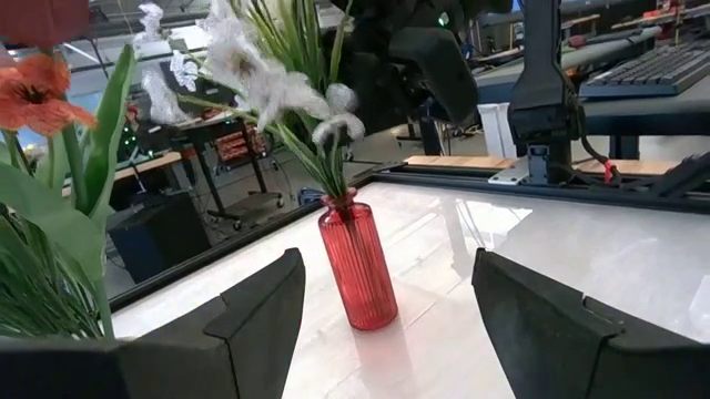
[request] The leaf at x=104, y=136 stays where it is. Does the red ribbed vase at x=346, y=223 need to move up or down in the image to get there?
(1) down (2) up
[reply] 2
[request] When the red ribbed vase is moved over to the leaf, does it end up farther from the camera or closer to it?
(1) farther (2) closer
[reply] 2
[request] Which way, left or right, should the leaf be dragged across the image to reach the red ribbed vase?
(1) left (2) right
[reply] 2
